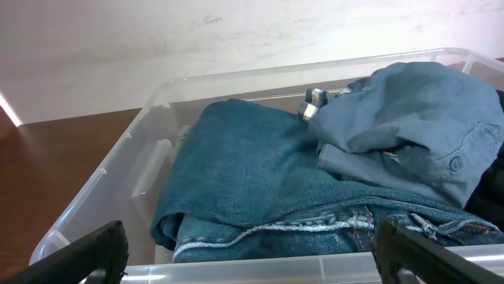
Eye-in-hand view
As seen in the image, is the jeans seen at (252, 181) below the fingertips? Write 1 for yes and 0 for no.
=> 0.
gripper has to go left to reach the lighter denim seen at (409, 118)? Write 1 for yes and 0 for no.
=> 0
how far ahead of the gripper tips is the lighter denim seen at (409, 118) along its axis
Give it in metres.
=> That'd be 0.121 meters.
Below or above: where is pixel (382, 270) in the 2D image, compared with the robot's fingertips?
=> In the 2D image, pixel (382, 270) is below the robot's fingertips.
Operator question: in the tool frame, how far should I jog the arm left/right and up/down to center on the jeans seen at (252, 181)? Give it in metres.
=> You'd move 0.001 meters left and 0.054 meters down.
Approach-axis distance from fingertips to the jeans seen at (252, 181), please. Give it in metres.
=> I'd say 0.113 meters.
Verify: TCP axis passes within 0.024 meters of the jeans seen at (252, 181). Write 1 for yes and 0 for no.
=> 0
